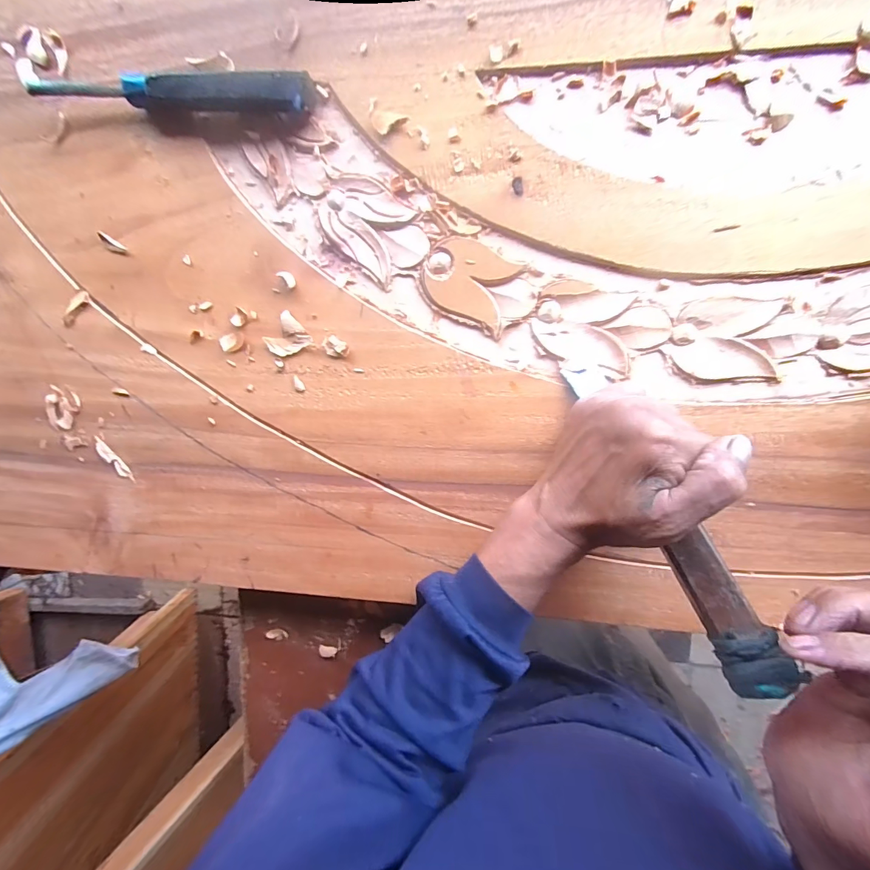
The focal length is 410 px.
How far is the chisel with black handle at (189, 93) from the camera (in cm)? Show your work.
Edges: (27, 91), (315, 91)
Real size ≈ 22.1 cm
Apparent size = 315 - 27 = 288 px
Distance from the camera = focal length * real size / apparent size = 410 * 22.1 / 288 = 31.5 cm
